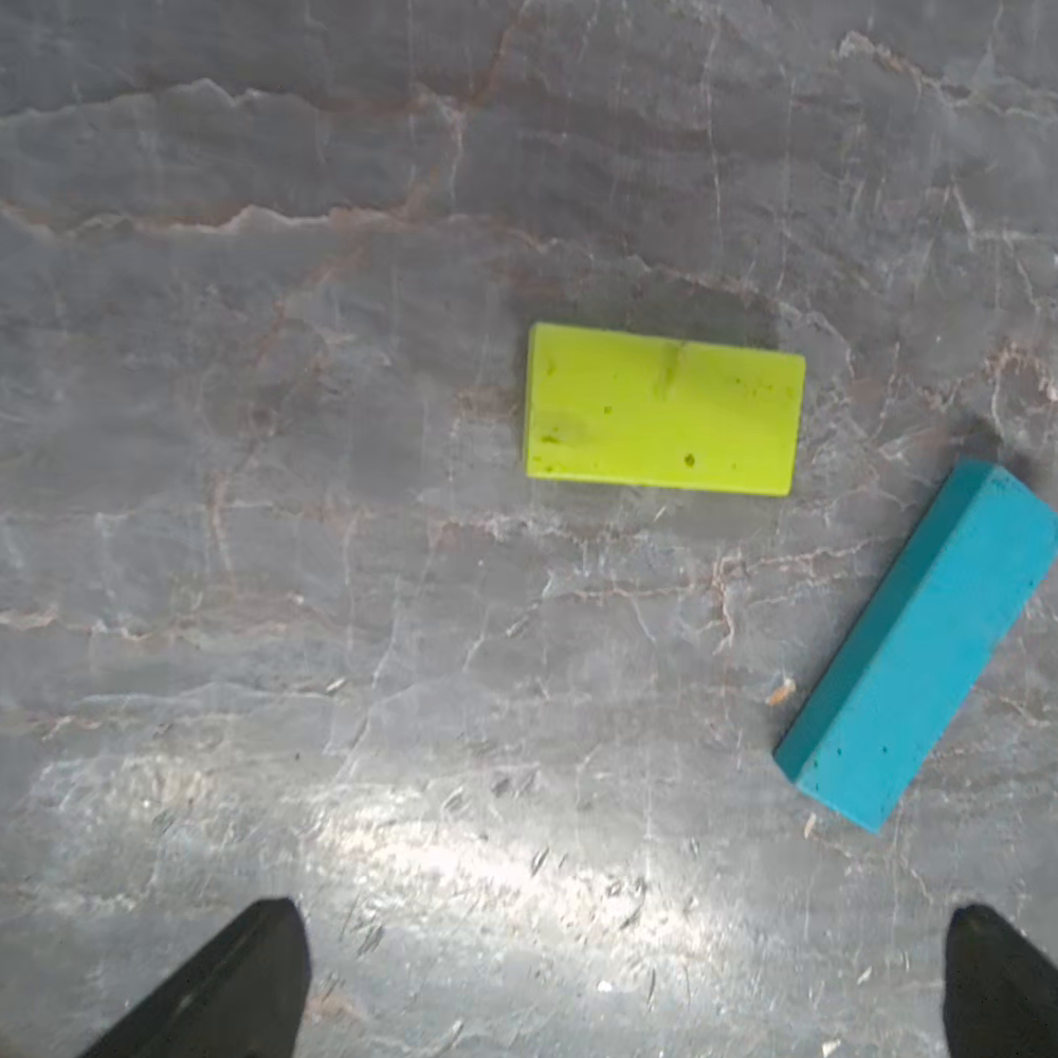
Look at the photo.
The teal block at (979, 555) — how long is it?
approx. 8.8 cm

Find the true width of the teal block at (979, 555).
approx. 3.2 cm

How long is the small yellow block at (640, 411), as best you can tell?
approx. 6.0 cm

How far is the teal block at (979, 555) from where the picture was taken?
approx. 17.4 cm

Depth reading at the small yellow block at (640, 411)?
approx. 15.1 cm

